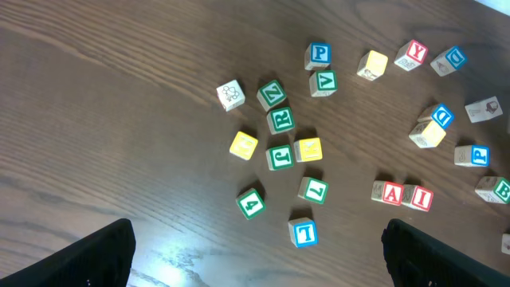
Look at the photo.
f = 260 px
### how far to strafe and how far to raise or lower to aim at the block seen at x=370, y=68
right: 17.0 cm, then up: 0.4 cm

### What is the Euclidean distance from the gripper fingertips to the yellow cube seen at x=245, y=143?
about 25.8 cm

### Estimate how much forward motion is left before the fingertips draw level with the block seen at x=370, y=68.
about 32.5 cm

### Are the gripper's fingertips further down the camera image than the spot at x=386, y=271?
no

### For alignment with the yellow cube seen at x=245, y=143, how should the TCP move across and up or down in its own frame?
left: 1.6 cm, then down: 8.2 cm

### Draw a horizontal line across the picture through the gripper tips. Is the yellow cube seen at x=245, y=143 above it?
yes

